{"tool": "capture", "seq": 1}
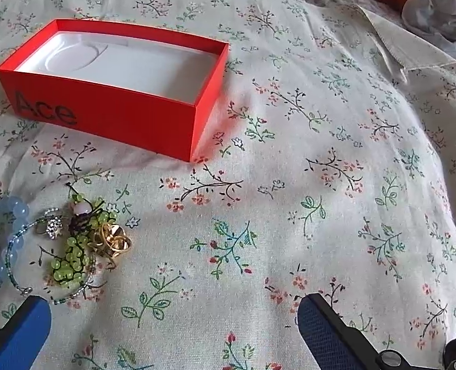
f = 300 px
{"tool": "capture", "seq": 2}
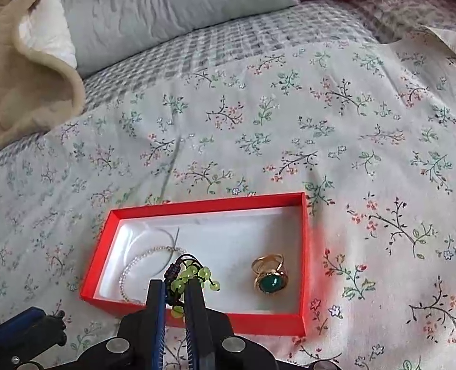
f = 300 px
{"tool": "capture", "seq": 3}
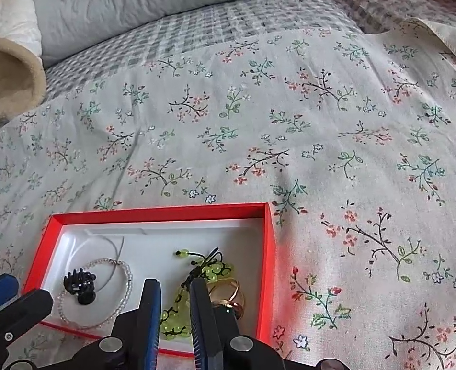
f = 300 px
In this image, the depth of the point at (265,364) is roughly 6.7 centimeters.
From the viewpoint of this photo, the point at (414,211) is 20.0 centimeters away.
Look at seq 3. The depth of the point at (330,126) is 29.7 centimeters.
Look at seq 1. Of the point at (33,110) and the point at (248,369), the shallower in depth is the point at (248,369).
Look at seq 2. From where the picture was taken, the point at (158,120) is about 44.1 centimeters away.
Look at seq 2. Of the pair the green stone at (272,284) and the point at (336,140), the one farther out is the point at (336,140).
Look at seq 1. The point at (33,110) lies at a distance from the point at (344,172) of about 27.4 centimeters.
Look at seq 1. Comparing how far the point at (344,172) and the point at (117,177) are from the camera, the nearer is the point at (117,177).
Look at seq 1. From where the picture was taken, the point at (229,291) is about 17.5 centimeters away.
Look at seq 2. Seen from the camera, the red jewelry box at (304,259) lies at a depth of 17.8 centimeters.
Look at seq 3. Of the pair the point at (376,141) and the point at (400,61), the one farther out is the point at (400,61).
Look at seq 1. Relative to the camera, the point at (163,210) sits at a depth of 19.7 centimeters.
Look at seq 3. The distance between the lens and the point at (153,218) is 20.1 centimeters.
